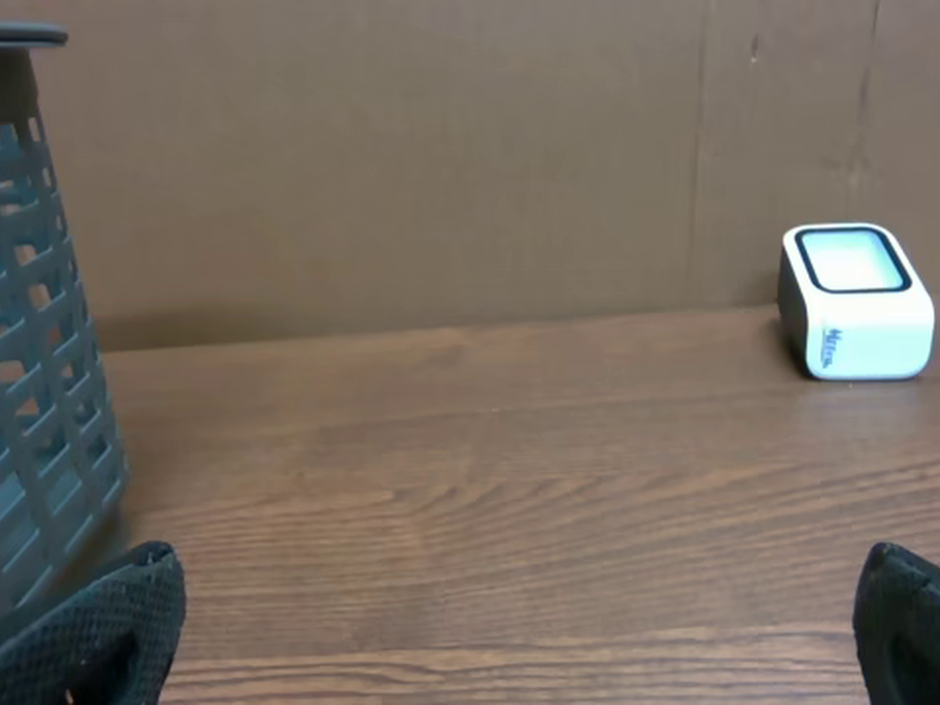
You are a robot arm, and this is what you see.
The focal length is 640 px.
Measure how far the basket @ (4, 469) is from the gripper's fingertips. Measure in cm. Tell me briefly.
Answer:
I'd put it at 29.9 cm.
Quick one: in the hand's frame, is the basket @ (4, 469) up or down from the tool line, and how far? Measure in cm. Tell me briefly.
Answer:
Move the gripper 10.0 cm down.
